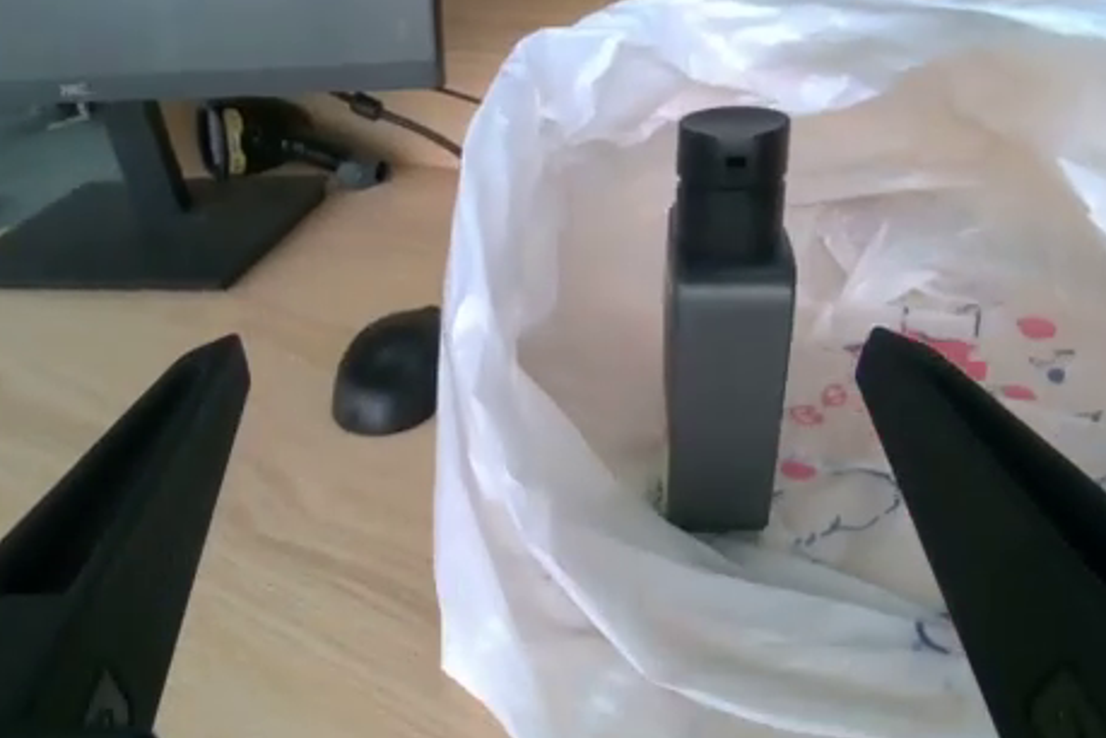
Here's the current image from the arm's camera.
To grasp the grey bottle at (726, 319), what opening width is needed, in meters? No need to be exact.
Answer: 0.04 m
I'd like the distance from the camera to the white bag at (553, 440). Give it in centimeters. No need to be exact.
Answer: 25 cm
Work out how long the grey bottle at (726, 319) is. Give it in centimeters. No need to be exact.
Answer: 14 cm
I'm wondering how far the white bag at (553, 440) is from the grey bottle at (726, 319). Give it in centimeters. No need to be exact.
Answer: 6 cm
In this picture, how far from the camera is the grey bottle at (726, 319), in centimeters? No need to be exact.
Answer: 24 cm
